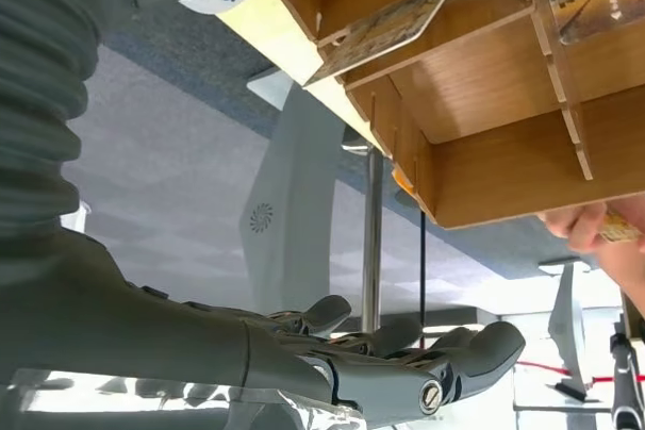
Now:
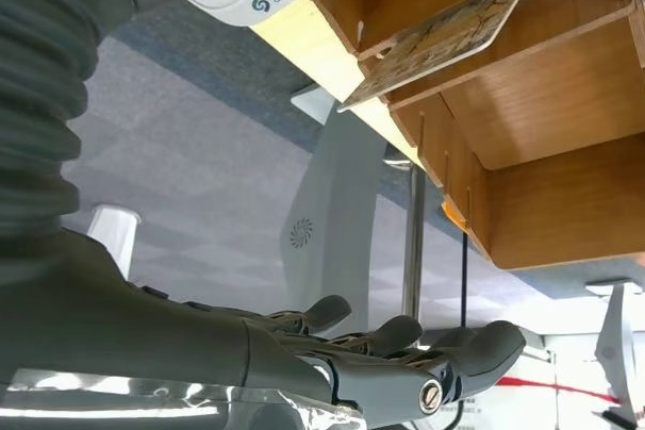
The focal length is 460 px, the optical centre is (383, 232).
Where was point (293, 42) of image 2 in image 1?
[256, 28]
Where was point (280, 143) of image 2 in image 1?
[236, 129]
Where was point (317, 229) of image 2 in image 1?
[277, 213]
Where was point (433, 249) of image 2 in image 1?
[392, 233]
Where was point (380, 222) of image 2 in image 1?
[339, 208]
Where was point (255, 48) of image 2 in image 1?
[209, 31]
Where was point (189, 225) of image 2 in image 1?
[143, 214]
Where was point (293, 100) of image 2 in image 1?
[249, 85]
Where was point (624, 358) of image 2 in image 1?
[574, 333]
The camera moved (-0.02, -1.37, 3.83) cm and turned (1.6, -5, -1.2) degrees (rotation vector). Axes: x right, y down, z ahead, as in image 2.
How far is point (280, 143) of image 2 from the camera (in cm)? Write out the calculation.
In image 1: (236, 129)
Lens distortion: small
Corrected for the turn = (236, 129) rotated by (-1.6, 5, 1.2) degrees = (282, 142)
Parallax in x = 282 − 280 = 2 px, too small to triangulate
Estimated depth ≈ 192.1 cm
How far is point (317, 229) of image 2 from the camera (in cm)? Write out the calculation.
In image 1: (277, 213)
Lens distortion: small
Corrected for the turn = (277, 213) rotated by (-1.6, 5, 1.2) degrees = (319, 224)
Parallax in y = 224 − 229 = -5 px, too small to triangulate
Estimated depth ≈ 132.8 cm
